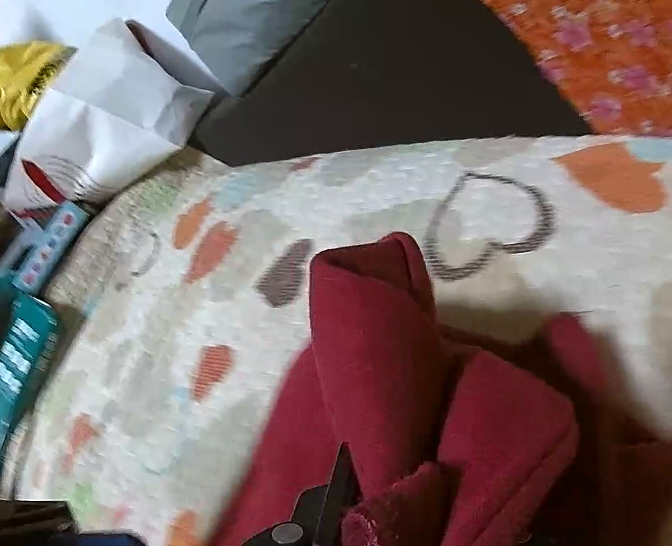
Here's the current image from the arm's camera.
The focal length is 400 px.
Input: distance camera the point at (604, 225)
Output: roughly 242mm
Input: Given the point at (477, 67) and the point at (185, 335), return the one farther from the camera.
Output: the point at (185, 335)
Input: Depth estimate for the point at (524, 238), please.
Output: roughly 270mm
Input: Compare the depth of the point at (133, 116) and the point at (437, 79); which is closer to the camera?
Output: the point at (437, 79)
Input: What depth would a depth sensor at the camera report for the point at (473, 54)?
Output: roughly 349mm
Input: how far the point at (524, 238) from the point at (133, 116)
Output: roughly 689mm
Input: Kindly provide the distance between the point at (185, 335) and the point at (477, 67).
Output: roughly 422mm
